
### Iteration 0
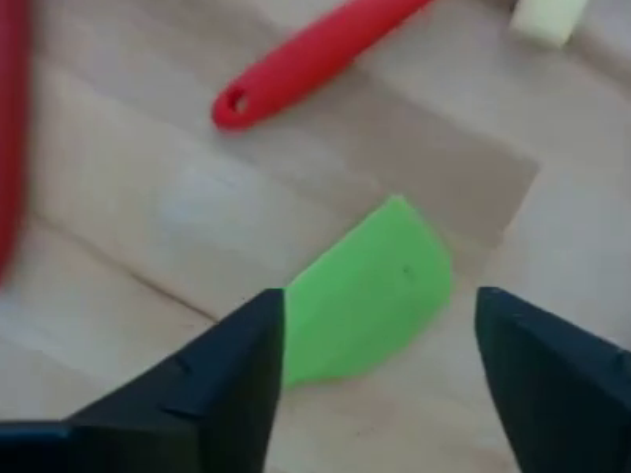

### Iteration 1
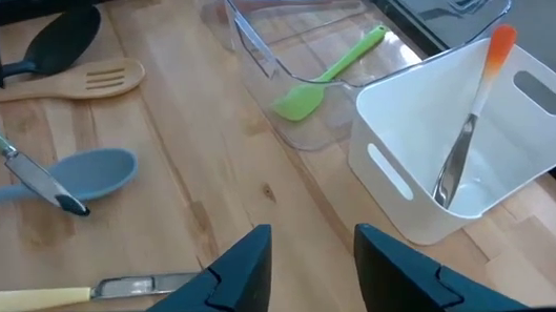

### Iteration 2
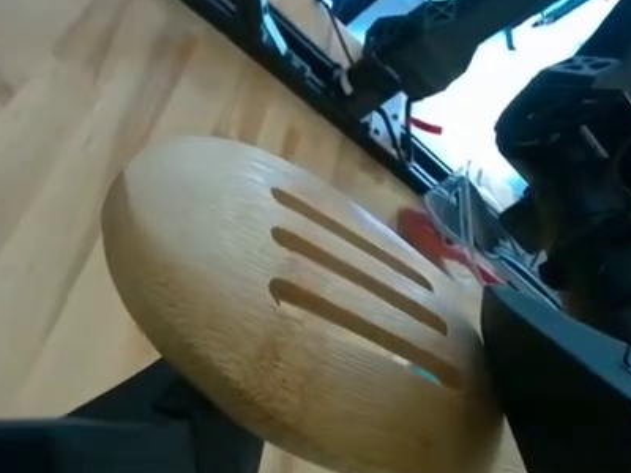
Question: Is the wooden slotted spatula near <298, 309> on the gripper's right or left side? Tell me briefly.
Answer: My answer: left.

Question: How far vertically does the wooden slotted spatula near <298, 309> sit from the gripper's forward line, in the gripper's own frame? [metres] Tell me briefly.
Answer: Roughly 0.019 m up.

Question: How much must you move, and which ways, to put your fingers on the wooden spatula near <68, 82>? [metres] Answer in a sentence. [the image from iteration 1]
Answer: Head 0.257 m to the left, 0.028 m up and 0.300 m forward.

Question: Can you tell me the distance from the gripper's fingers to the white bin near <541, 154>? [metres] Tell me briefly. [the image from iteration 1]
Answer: Looks like 0.337 m.

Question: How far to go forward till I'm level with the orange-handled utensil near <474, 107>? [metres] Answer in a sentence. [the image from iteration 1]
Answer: That'd be 0.233 m.

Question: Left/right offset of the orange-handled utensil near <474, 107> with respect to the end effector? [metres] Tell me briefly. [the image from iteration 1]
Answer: Maybe 0.167 m to the right.

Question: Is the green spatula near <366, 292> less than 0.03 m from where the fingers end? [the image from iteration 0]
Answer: no

